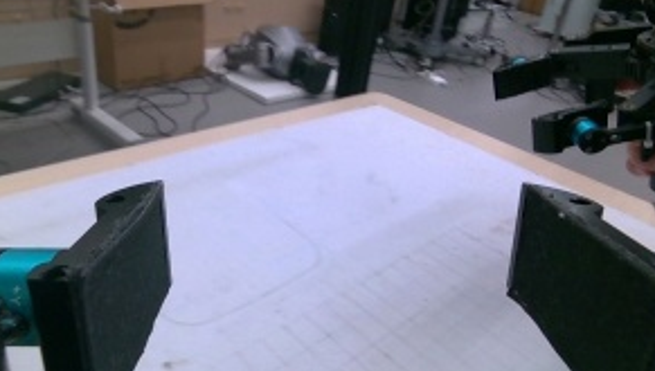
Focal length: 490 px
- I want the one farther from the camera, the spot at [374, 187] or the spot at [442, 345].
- the spot at [374, 187]
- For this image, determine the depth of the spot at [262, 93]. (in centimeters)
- 256.0 cm
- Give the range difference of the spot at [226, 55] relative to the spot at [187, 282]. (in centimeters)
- 247.5 cm
